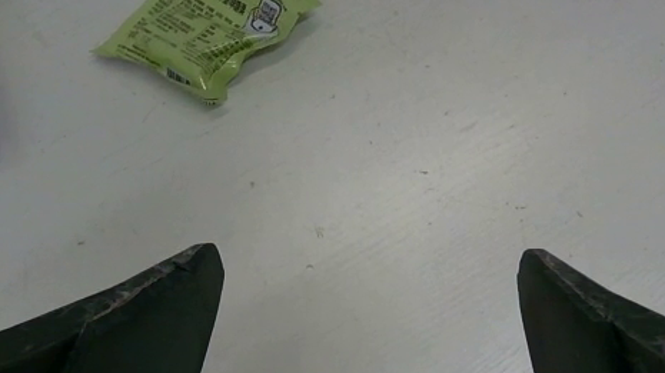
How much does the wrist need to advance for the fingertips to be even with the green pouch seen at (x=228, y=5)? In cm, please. 20.7
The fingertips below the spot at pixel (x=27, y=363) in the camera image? no
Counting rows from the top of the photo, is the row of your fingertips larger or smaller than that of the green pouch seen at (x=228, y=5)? larger
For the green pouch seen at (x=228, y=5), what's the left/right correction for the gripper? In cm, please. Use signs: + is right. -8.8
